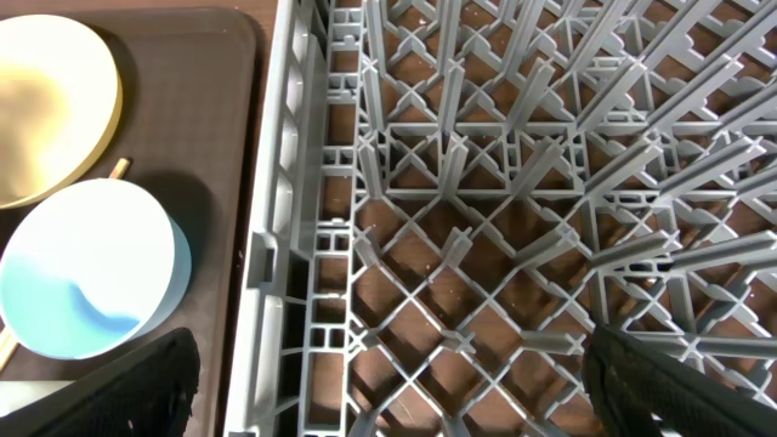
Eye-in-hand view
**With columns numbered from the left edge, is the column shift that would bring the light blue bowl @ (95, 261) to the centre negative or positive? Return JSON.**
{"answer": "positive"}

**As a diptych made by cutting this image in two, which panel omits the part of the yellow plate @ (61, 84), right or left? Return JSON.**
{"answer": "right"}

